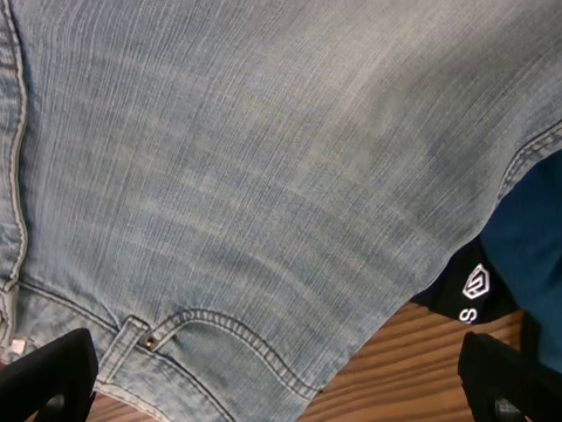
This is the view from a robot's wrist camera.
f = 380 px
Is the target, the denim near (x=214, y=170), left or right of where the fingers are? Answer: left
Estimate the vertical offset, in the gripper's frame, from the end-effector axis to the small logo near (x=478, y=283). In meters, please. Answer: 0.046 meters down
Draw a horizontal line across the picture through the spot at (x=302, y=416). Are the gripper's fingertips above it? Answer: yes
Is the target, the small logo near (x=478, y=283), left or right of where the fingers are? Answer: right
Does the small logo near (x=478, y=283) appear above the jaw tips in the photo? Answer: yes
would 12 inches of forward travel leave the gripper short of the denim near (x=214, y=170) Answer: no
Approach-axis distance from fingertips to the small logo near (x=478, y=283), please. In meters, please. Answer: 0.093 meters
